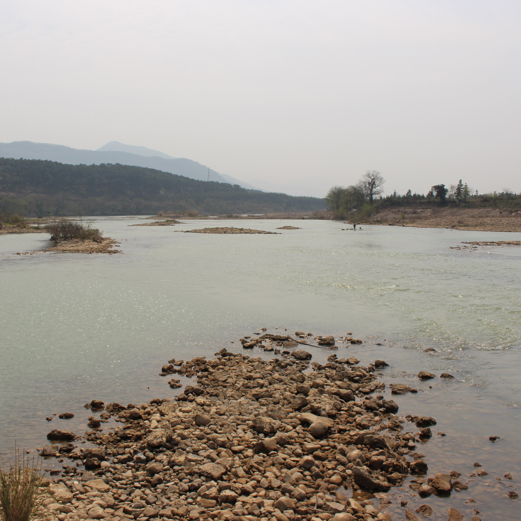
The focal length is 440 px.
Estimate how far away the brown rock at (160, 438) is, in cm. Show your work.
Edge pixels: (146, 441), (172, 434)
Physical size ~ 34.1 cm
Apparent size = sqrt((172 - 146)**2 + (441 - 434)**2) = 27 px
Distance from the camera = focal length * physical size / apparent size = 440 * 34.1 / 27 = 555.7 cm
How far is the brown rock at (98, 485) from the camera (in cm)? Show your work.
Edge pixels: (86, 481), (109, 489)
Physical size ~ 25.8 cm
Apparent size = sqrt((109 - 86)**2 + (489 - 481)**2) = 24 px
Distance from the camera = focal length * physical size / apparent size = 440 * 25.8 / 24 = 473.0 cm
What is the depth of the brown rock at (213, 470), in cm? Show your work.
Edge pixels: (199, 466), (223, 473)
Physical size ~ 27.7 cm
Apparent size = sqrt((223 - 199)**2 + (473 - 466)**2) = 25 px
Distance from the camera = focal length * physical size / apparent size = 440 * 27.7 / 25 = 487.5 cm
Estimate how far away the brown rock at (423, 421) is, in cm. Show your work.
Edge pixels: (415, 423), (436, 420)
Physical size ~ 29.6 cm
Apparent size = sqrt((436 - 415)**2 + (423 - 420)**2) = 21 px
Distance from the camera = focal length * physical size / apparent size = 440 * 29.6 / 21 = 620.2 cm
